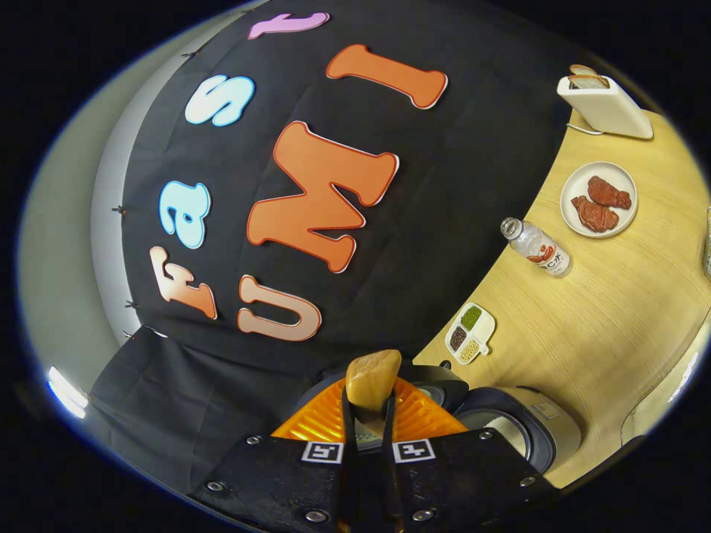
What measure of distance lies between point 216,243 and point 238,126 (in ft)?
1.29

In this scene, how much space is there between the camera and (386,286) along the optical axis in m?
0.69

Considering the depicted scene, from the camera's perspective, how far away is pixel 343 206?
0.57 m

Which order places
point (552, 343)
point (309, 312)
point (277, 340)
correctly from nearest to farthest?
point (552, 343), point (309, 312), point (277, 340)

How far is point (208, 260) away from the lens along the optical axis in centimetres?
66.4

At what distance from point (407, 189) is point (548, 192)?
40.2cm

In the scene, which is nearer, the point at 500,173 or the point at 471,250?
the point at 500,173

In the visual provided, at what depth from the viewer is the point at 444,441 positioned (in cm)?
6.0

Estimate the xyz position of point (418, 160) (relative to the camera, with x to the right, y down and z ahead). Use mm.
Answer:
(145, -287, 495)

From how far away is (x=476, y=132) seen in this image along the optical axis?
0.44m

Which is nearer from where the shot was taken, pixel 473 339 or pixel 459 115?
pixel 459 115

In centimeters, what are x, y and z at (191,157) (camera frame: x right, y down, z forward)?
(-48.1, -36.1, 49.4)

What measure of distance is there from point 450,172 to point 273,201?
452 mm

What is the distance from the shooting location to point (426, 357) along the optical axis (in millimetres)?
740

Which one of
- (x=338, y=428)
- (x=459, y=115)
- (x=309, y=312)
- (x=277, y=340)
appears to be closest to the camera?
(x=338, y=428)

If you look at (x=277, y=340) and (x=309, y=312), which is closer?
(x=309, y=312)

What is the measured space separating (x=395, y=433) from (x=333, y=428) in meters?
0.03

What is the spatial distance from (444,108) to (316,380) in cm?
118.0

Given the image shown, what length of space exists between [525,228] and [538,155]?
351 mm

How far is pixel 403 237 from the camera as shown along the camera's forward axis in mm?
606

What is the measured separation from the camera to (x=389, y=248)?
24.54 inches

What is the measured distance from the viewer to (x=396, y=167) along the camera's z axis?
1.672 feet

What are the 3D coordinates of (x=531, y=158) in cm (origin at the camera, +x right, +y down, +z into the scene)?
(47.1, -34.0, 44.3)
